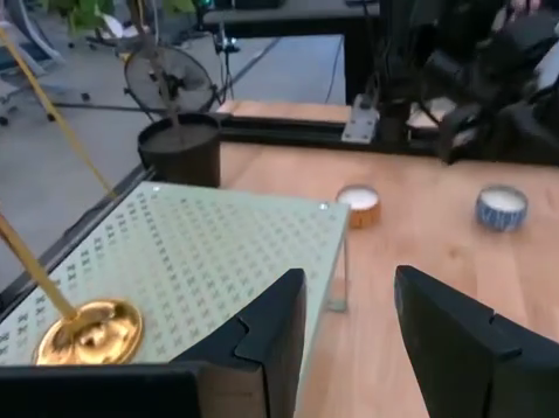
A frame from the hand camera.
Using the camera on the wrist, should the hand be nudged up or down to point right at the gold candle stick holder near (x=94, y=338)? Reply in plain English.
For the fingers to point right at the gold candle stick holder near (x=94, y=338), the wrist-cam view says move down.

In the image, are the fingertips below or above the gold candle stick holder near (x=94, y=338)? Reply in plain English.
In the image, the fingertips are above the gold candle stick holder near (x=94, y=338).

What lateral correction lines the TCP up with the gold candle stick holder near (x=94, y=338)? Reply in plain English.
Centering the tool tip on the gold candle stick holder near (x=94, y=338) calls for a sideways translation of 5.7 inches to the left.

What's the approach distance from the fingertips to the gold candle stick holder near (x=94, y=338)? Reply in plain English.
The approach-axis offset between the TCP and the gold candle stick holder near (x=94, y=338) is 3.7 inches.

